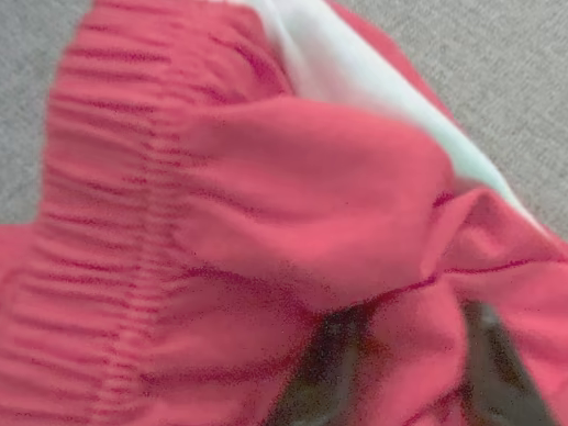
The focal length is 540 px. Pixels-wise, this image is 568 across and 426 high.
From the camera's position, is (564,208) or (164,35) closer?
(164,35)

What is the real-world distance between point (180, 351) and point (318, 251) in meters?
0.025

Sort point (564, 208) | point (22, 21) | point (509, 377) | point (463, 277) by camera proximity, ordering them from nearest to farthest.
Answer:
point (509, 377) < point (463, 277) < point (564, 208) < point (22, 21)

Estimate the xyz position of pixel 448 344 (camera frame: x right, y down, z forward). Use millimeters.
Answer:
(26, 21, 83)

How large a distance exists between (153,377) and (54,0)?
0.346 ft

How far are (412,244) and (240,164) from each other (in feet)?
0.088

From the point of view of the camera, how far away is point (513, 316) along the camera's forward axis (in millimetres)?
92

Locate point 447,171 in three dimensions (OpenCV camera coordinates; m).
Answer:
(0.026, -0.007, 0.086)

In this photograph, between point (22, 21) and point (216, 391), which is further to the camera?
point (22, 21)

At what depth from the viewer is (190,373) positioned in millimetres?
82

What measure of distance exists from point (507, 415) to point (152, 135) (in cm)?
6.0

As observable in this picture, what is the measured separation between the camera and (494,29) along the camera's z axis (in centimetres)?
15.0

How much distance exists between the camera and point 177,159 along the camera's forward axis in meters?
0.078

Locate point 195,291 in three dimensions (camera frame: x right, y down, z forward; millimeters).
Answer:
(-12, 11, 82)

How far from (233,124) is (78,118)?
19mm

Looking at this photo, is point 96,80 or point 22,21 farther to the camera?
point 22,21

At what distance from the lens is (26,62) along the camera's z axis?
13.8cm

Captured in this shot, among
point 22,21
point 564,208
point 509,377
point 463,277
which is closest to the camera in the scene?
point 509,377

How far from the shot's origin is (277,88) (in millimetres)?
90

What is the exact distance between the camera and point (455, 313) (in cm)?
8.7

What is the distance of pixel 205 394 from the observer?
0.273ft

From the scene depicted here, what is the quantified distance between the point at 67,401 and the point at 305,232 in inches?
1.51

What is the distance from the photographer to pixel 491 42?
0.147 meters
